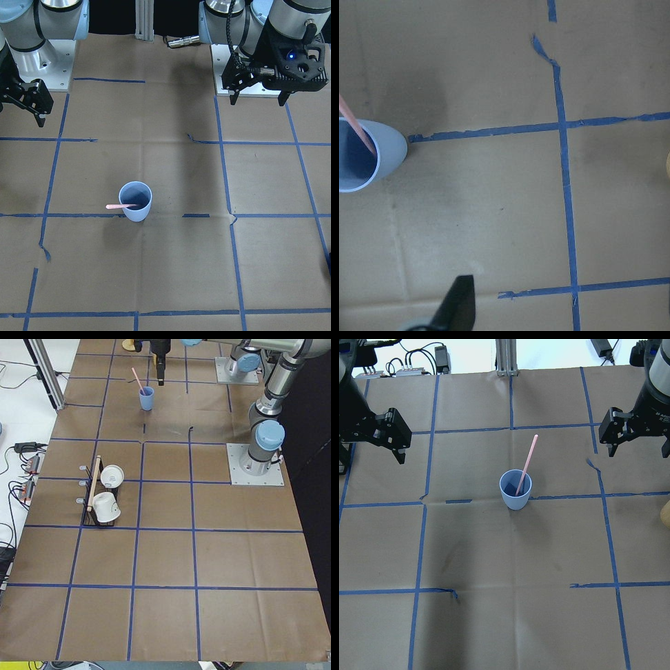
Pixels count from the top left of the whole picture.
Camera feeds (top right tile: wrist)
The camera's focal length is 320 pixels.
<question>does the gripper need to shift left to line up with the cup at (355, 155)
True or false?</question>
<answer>True.</answer>
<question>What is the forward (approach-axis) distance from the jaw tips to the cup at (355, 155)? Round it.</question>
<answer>That'd be 10 inches.</answer>
